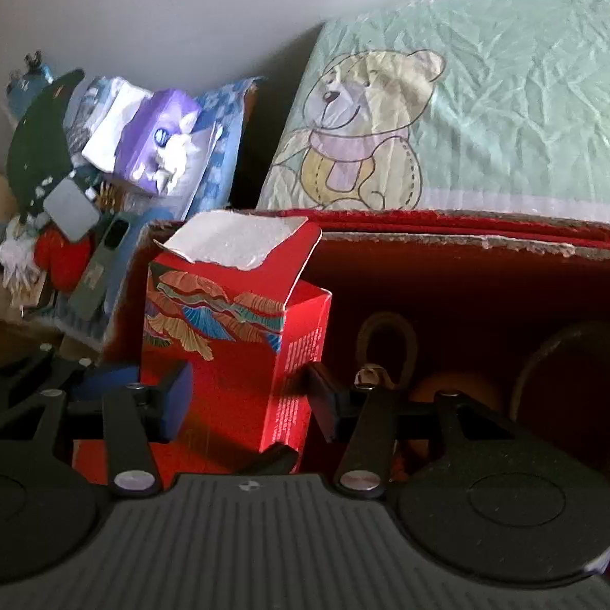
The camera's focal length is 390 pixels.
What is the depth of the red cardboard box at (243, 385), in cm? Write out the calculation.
True span ≈ 7.0 cm
Opposite edges: (224, 266), (255, 453)
Apparent span = √((255 - 224)² + (453 - 266)²) = 190 px
Depth = focal length · true span / apparent span = 390 · 7.0 / 190 = 14.4 cm
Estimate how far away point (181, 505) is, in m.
0.050
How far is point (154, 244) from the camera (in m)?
0.238
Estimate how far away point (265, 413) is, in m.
0.128
